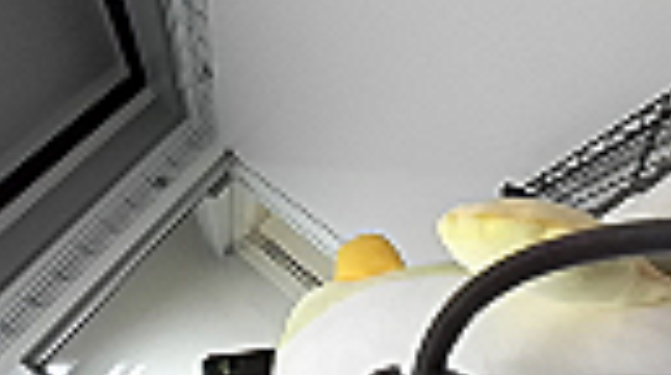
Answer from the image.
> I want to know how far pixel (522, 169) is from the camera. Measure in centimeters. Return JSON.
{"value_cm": 80.3}
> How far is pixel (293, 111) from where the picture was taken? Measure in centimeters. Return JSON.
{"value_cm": 114.2}
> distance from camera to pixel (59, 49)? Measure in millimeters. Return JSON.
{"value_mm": 1352}
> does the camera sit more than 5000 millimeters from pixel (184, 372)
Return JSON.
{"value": false}
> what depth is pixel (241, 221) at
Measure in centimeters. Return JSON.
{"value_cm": 253.6}
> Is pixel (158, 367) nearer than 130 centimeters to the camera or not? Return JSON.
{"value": false}
